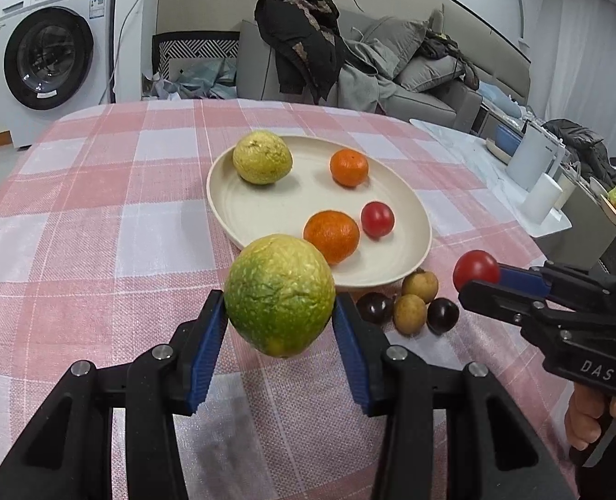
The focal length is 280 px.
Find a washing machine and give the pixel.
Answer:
[51,50]

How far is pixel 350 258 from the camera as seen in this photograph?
0.722 feet

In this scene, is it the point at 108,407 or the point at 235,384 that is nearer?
the point at 108,407

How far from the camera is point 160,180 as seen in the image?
0.233 m

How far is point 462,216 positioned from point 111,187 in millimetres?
390

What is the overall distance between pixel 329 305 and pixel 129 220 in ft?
0.576

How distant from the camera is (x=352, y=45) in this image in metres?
1.081

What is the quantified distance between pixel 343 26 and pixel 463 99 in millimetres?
859

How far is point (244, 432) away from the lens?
0.400ft

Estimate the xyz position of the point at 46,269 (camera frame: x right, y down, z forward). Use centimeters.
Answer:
(-18.5, 2.0, 13.9)

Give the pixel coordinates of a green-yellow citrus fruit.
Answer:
[278, 295]

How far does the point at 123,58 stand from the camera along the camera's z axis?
0.791m

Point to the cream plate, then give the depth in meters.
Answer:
(250, 206), 0.231 meters

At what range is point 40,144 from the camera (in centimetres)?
22.1

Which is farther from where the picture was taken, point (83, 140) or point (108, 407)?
point (83, 140)

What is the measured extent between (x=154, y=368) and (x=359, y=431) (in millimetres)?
121

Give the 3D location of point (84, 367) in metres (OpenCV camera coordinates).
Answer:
(-0.065, 0.038, 0.060)

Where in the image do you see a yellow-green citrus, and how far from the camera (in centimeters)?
[263, 157], 22.3 centimeters

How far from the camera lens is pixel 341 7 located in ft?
4.191

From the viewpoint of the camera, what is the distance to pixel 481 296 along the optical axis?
0.445 ft

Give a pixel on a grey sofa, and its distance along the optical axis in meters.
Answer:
(418, 107), 1.237 meters

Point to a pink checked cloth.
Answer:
[103,221]

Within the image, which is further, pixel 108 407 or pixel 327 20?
pixel 327 20
